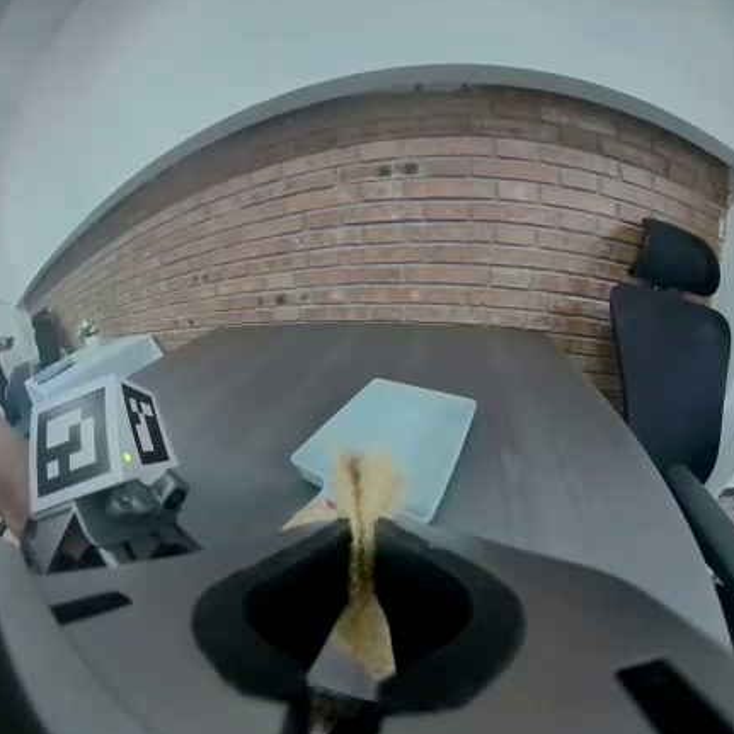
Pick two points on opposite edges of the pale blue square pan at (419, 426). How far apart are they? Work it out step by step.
Actual span ≈ 17.2 cm
Edges: (320, 427), (455, 463)
Span in the image = √((455 − 320)² + (463 − 427)²) = 140 px
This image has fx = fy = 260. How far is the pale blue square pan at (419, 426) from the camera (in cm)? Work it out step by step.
Depth = focal length × actual span / span in the image = 260 × 17.2 / 140 = 31.9 cm
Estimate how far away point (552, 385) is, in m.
0.42
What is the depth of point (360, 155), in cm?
55.7
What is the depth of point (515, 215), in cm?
53.7
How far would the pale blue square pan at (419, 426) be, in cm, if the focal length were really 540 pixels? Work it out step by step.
Depth = focal length × actual span / span in the image = 540 × 17.2 / 140 = 66.3 cm
